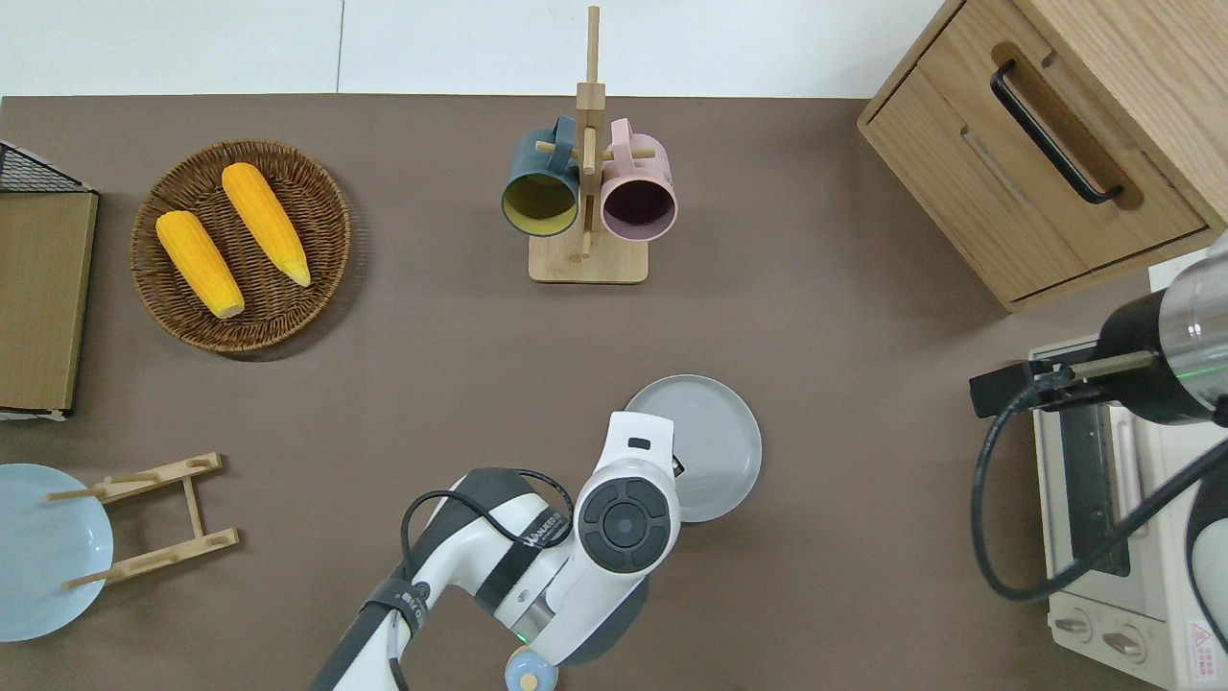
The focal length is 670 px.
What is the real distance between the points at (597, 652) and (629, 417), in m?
0.22
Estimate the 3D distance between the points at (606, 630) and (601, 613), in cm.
1.7
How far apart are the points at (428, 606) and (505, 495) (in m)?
0.10
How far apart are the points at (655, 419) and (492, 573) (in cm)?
21.7
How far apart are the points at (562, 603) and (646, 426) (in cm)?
19.8
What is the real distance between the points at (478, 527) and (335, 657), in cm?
13.3
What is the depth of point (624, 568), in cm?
48.1
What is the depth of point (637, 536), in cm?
48.5
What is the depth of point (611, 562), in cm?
48.0
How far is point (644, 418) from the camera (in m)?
0.65
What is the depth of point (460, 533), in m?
0.51
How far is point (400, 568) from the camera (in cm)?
48.2
